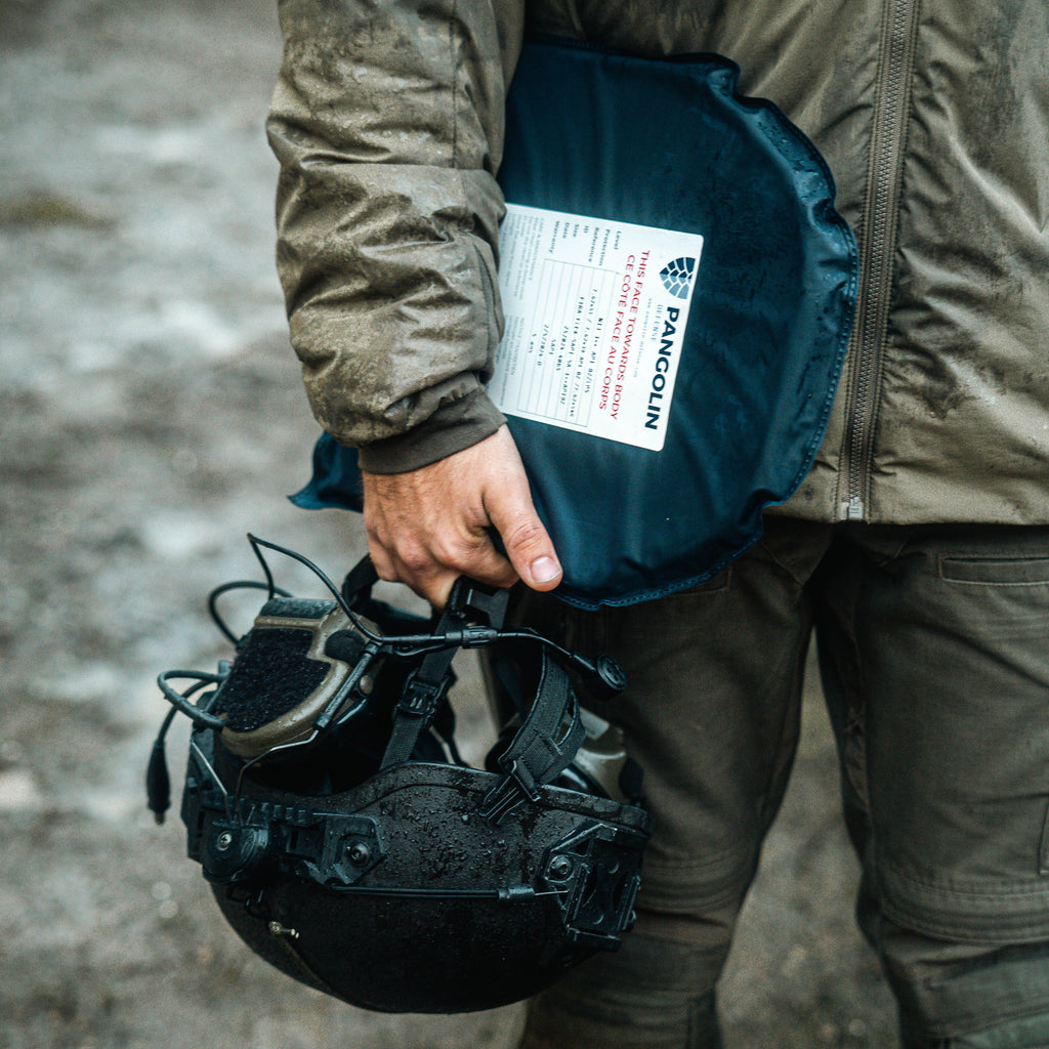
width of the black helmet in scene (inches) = 10.0
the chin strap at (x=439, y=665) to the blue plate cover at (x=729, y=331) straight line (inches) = 10.3
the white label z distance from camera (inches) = 34.9
